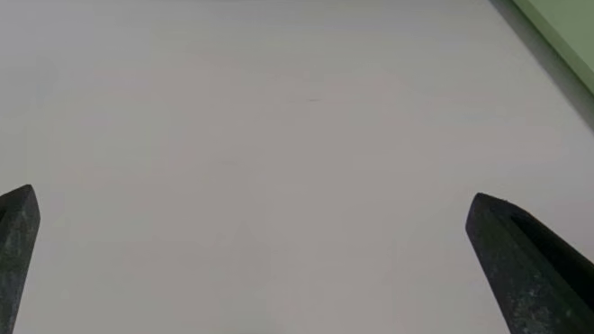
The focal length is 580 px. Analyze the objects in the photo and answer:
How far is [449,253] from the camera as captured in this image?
0.240 meters

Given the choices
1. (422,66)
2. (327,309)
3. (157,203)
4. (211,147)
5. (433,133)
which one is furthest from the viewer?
(422,66)

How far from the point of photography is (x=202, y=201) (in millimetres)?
253

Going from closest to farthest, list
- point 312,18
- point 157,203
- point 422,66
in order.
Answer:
point 157,203
point 422,66
point 312,18

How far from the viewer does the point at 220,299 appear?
212mm

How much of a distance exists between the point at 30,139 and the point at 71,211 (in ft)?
0.200

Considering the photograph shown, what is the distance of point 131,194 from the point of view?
0.254 metres

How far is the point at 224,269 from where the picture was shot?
0.224m

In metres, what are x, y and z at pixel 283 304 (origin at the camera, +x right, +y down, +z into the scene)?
(-0.006, 0.051, 0.213)

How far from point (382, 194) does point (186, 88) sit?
12.7cm

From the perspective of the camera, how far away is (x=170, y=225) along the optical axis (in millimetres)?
240

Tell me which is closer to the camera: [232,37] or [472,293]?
[472,293]

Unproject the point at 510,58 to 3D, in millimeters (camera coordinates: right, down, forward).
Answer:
(122, -62, 368)

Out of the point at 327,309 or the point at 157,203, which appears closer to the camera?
the point at 327,309

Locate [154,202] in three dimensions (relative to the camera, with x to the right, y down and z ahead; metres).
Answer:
(-0.063, 0.015, 0.250)

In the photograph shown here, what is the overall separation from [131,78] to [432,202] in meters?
0.178

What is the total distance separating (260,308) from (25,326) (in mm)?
86

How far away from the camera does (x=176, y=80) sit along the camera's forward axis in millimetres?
328

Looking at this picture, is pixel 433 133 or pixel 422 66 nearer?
pixel 433 133

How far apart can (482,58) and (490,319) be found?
0.630 feet

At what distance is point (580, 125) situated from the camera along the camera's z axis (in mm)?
317

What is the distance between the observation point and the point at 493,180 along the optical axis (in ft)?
0.910

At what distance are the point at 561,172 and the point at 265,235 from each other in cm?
14.2
